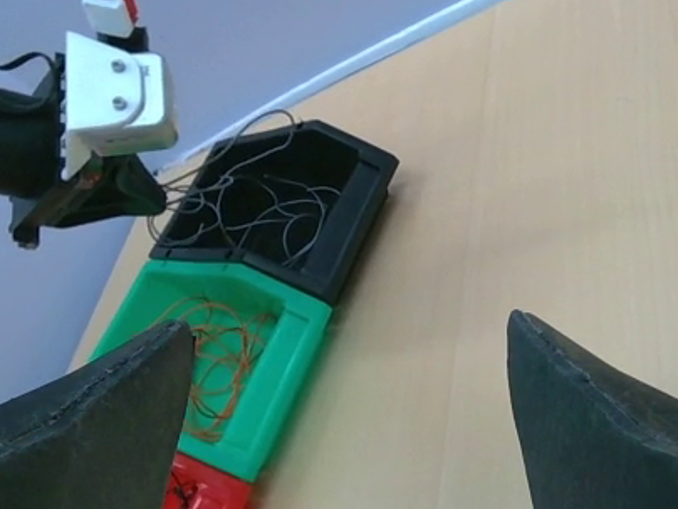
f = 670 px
Give the depth of pixel (x=470, y=304) relative to the camera. No need to be exact. Use a full sentence. The picture puts pixel (x=470, y=304) at a depth of 39cm.
What is the depth value of pixel (x=378, y=81)? No need to be exact. Use a full sentence. Measured from the camera, pixel (x=378, y=81) is 62cm away.
If I'm looking through this camera, how far away is pixel (x=296, y=345)? No need to be exact. Use a full sentence. Relative to the camera, pixel (x=296, y=345) sits at a depth of 43cm.
camera to pixel (x=603, y=388) distance pls
No need to be exact. Use a full sentence. The scene depth at pixel (x=603, y=388) is 10cm.
How far into the scene is pixel (x=338, y=219), counting from the camera? No need to be exact. Use a full sentence. The camera is separated from pixel (x=338, y=219) by 47cm.
